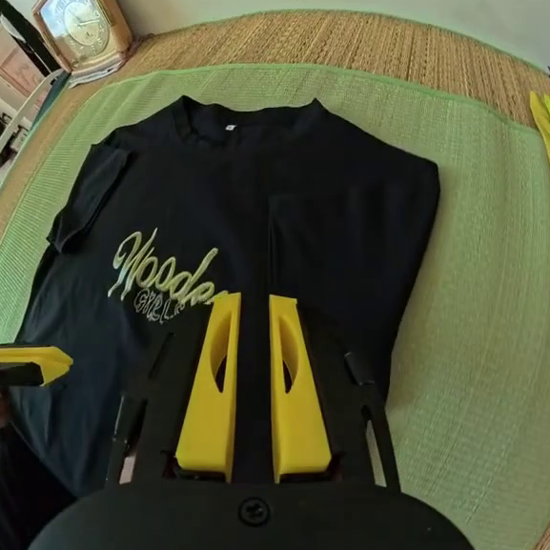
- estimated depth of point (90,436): 234 millimeters
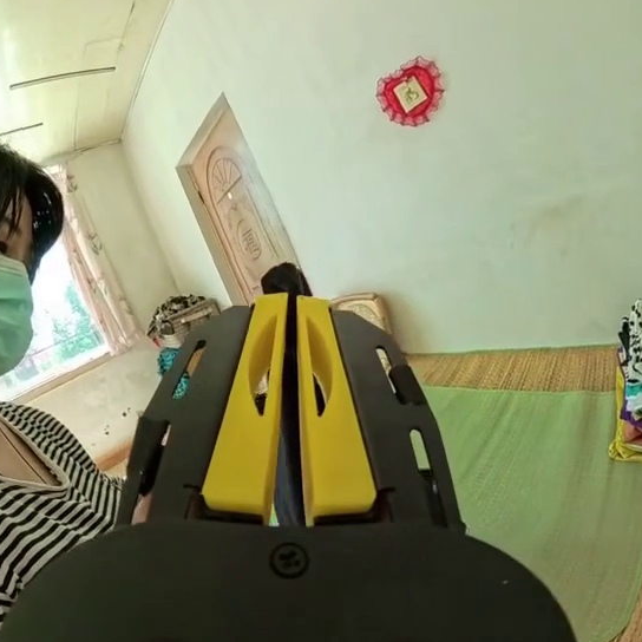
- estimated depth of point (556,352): 958 millimeters
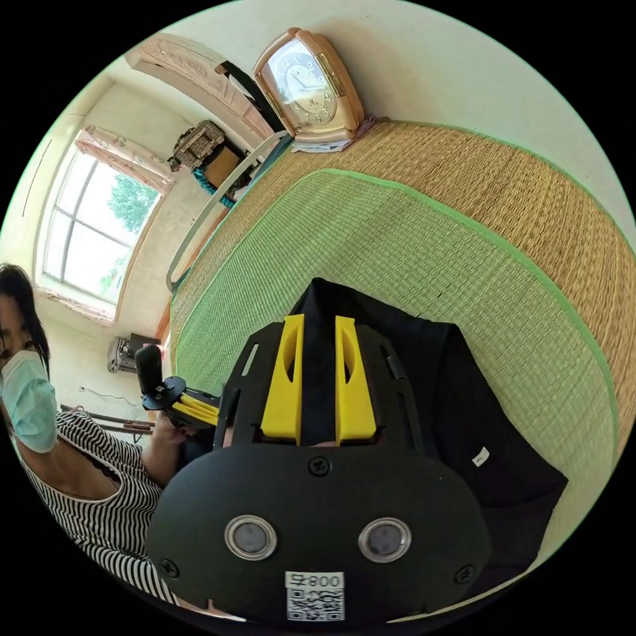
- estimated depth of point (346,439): 59 millimeters
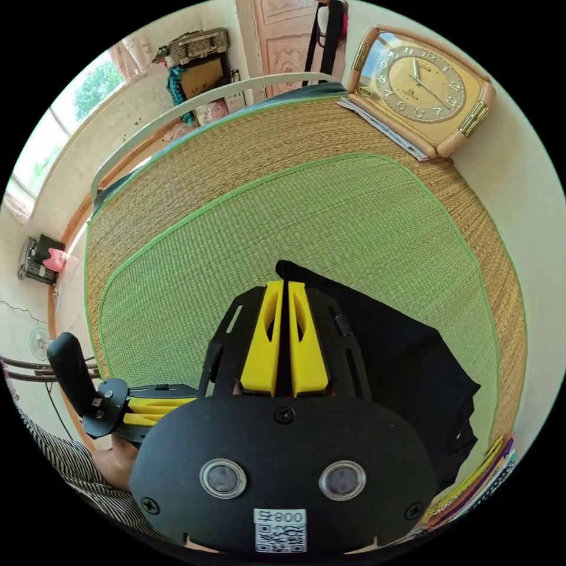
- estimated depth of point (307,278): 114 millimeters
